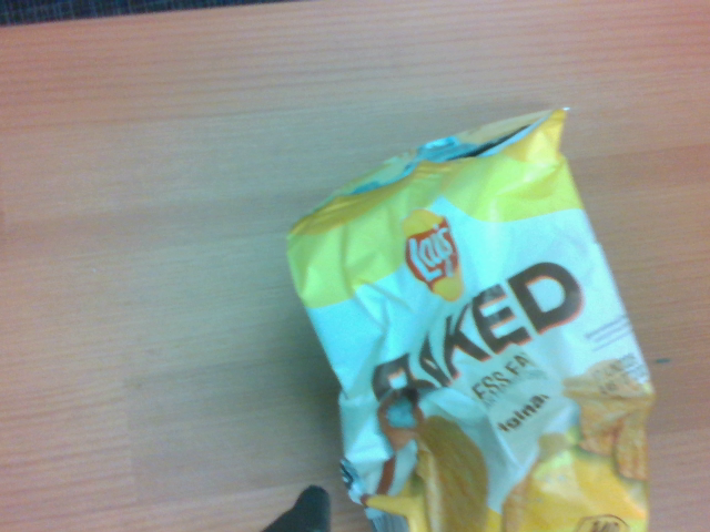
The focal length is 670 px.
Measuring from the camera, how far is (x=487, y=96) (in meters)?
0.239

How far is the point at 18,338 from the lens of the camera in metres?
0.217

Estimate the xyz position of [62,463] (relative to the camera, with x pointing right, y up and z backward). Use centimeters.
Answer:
(-9.3, -6.5, -21.4)

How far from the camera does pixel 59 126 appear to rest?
0.225 meters

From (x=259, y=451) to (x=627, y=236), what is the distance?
0.145 metres

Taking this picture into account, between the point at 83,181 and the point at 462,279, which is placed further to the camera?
the point at 83,181

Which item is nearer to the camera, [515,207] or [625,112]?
[515,207]

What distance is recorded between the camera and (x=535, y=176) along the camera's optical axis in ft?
0.470

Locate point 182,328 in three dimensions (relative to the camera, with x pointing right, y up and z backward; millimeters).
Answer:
(-57, -23, -221)

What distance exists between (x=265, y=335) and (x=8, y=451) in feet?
0.287

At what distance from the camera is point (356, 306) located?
0.492 feet

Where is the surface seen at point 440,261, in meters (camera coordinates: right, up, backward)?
(0.018, 0.000, -0.145)

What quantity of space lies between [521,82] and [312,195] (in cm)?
8.6

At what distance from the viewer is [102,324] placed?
0.219 m

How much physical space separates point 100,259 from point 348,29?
11.6 cm

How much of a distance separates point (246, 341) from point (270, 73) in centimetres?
9.2

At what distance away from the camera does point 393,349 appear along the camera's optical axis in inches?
5.86

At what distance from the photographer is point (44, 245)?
220mm

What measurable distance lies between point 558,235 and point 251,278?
0.114m

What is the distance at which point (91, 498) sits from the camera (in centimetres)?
21.4

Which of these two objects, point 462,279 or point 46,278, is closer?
point 462,279
